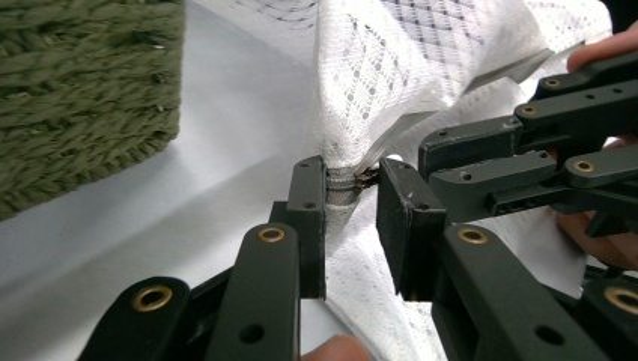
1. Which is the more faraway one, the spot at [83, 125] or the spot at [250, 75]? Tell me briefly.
The spot at [250, 75] lies farther out.
